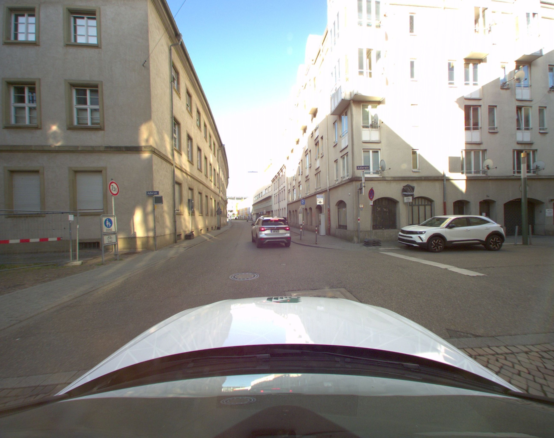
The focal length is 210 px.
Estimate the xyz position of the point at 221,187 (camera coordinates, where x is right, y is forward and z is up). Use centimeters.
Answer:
(-1022, 3584, 518)

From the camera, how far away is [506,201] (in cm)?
1323

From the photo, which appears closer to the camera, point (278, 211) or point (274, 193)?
point (278, 211)

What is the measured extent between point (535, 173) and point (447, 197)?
6.02 m

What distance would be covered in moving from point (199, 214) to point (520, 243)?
70.4 feet

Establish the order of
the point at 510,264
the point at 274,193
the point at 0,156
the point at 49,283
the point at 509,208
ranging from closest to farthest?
the point at 49,283, the point at 510,264, the point at 0,156, the point at 509,208, the point at 274,193

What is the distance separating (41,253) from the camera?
10110 millimetres

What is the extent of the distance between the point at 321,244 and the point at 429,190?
7.29m

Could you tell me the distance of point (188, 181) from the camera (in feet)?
53.5

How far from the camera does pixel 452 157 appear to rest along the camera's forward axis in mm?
12260

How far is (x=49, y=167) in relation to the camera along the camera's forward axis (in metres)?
10.2

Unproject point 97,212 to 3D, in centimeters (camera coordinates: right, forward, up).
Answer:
(-922, 1039, 28)

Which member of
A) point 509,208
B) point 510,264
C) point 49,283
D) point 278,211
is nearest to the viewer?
point 49,283

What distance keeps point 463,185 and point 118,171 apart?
1917cm

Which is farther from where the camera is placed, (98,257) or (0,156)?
(0,156)

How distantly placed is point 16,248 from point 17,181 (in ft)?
10.6

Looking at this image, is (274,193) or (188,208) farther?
(274,193)

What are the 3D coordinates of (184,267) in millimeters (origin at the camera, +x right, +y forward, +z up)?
(-3032, 6521, -1553)

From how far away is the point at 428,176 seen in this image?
12036mm

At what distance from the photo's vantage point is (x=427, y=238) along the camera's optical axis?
877 cm

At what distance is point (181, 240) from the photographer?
569 inches

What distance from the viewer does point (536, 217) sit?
13261 mm

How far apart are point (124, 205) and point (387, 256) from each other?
12286 mm
